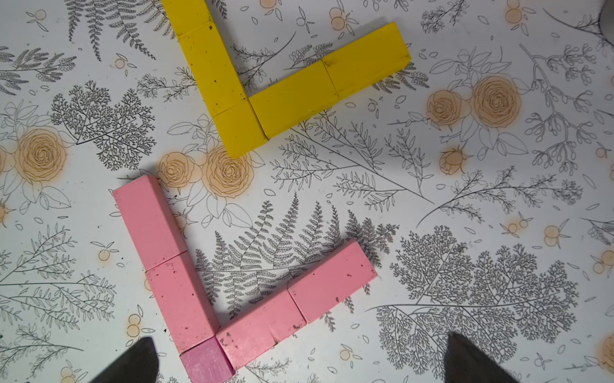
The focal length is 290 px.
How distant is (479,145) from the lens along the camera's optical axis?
0.769 feet

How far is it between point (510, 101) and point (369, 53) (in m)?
0.120

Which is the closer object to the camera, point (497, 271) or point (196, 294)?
point (196, 294)

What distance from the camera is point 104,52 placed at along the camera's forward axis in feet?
0.743

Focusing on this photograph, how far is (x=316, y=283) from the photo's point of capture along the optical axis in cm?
21.4

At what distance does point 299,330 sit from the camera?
0.748ft

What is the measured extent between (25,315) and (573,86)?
0.464 metres

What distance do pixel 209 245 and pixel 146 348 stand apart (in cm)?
13.9

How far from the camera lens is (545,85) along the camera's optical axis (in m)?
0.237

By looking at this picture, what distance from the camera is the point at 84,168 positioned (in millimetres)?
225

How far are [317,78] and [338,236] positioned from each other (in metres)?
0.114

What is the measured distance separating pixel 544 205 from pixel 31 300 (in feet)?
1.338

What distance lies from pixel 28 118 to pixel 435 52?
12.92 inches

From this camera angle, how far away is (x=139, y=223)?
8.31 inches

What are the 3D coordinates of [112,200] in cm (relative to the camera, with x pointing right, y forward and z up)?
(-15.4, 22.5, -0.6)

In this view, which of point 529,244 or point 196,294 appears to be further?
point 529,244

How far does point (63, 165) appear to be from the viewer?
0.735 ft

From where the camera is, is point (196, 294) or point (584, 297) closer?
point (196, 294)

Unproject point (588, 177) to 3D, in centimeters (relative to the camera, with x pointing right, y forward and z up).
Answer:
(22.2, 23.7, 1.0)

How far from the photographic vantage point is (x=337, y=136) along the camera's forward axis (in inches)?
9.10

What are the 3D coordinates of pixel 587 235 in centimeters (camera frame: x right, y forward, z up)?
(22.0, 23.6, -3.2)
